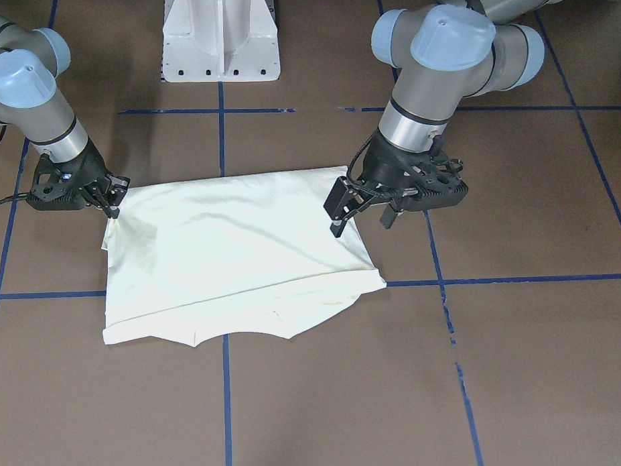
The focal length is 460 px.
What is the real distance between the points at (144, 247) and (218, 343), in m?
0.217
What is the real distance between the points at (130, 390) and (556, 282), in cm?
79.4
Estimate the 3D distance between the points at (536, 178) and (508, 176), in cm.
6.1
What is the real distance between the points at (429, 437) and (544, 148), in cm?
66.9
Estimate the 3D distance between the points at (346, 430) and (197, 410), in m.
0.243
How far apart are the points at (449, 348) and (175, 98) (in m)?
0.741
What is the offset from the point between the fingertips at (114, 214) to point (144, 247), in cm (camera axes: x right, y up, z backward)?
6.3, -6.0, 3.3
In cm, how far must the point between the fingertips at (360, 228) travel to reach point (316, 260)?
15.4
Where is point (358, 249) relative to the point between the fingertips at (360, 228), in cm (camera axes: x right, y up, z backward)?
3.1, -3.8, -14.8
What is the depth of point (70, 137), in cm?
67.0
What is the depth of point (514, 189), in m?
0.953
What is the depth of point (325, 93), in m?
1.028
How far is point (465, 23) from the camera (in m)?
0.466
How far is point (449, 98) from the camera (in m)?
0.512
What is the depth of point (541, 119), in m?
1.026
